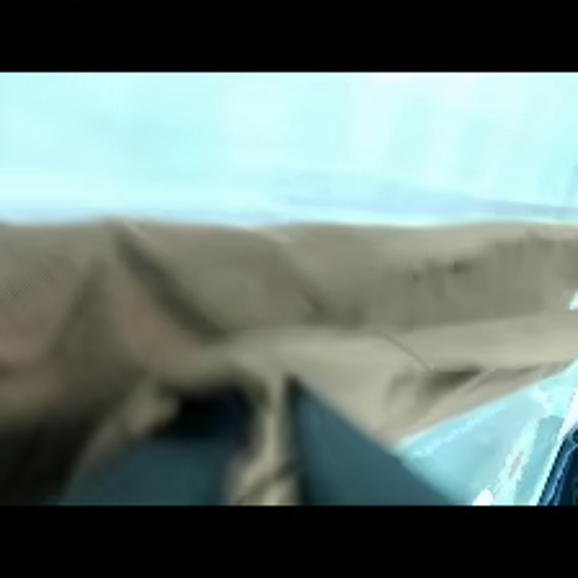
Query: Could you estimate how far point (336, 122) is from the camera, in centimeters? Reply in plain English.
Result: Somewhere near 28.1 centimeters.
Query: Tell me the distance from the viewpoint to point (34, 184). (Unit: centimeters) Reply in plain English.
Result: I'd estimate 18.6 centimeters.
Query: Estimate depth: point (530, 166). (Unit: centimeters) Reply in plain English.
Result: Roughly 45.6 centimeters from the viewpoint.
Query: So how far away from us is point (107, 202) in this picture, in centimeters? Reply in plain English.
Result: About 20.6 centimeters.
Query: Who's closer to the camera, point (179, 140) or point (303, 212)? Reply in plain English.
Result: Point (179, 140) is closer to the camera.
